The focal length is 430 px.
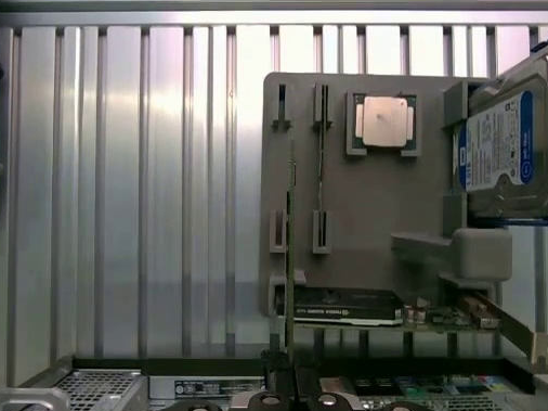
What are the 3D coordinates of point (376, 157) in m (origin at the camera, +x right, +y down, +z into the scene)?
(0.091, -0.042, 0.380)

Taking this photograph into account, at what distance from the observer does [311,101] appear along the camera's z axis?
382 millimetres

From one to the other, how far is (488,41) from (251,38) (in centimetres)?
22.1

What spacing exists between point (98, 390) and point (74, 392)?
0.02 metres

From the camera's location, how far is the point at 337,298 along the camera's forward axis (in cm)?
32.1

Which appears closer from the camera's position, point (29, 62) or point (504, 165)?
point (504, 165)

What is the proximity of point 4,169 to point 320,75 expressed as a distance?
299 mm

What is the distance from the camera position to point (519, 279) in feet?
1.26

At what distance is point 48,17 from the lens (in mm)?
388

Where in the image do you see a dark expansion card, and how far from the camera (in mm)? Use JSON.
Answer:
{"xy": [346, 308], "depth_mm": 304}

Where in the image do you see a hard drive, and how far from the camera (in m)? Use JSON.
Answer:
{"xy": [519, 140], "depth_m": 0.277}

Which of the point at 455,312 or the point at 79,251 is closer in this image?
the point at 455,312

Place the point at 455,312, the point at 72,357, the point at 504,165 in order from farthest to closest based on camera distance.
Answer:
the point at 72,357
the point at 455,312
the point at 504,165

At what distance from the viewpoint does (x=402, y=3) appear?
1.300 ft

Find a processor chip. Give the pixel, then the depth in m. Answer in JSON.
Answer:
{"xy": [386, 119], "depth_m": 0.368}

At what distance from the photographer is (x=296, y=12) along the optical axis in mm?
393

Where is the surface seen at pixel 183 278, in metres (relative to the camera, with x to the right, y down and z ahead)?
(-0.081, 0.065, 0.380)

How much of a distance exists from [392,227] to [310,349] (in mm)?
131

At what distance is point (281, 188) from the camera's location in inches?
14.92

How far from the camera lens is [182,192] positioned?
383 mm

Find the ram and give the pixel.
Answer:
(291, 255)

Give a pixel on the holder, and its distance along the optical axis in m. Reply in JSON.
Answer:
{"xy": [421, 190], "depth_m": 0.380}
